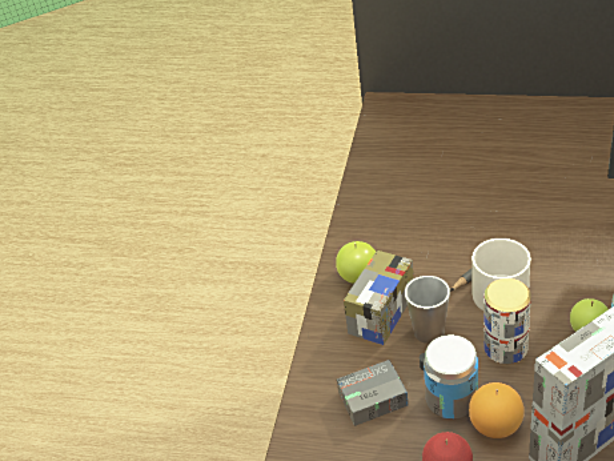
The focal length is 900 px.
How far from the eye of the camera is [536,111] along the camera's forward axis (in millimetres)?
1788

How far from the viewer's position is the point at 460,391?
1.220 metres

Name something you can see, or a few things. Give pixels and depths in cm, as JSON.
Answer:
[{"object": "can", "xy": [506, 320], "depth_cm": 125.7}, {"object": "jar", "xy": [450, 376], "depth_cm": 120.3}, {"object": "box", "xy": [378, 297], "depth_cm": 135.3}]

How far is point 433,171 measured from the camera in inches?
66.31

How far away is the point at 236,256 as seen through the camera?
9.796 feet

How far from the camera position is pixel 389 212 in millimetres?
1612

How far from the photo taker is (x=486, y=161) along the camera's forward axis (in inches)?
66.37

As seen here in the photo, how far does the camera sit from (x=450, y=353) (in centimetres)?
122.4

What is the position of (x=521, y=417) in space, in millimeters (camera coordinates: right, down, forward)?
(290, 254, 1204)

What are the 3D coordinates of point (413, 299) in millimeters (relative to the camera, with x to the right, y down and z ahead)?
(163, 105, 1368)

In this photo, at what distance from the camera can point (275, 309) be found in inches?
109.62
